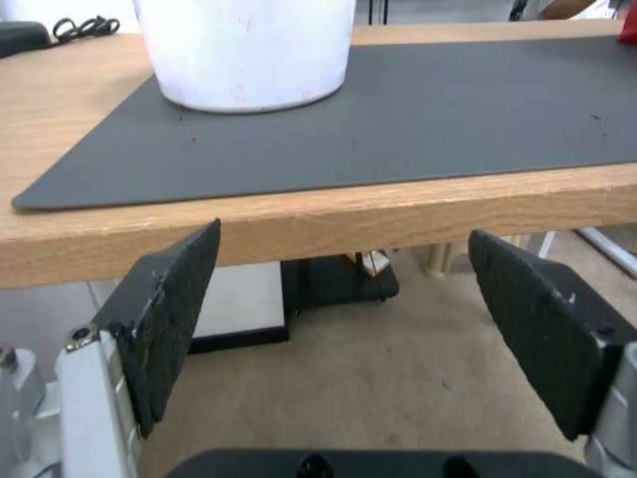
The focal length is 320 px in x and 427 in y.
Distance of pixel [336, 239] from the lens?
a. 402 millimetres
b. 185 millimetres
b
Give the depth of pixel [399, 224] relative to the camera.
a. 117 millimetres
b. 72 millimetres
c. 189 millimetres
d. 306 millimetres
c
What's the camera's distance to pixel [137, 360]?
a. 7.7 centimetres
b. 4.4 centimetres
a
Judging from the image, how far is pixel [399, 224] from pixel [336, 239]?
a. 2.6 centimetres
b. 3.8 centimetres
b
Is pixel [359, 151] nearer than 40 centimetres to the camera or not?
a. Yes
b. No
a
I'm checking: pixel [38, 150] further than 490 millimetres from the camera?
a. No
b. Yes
a
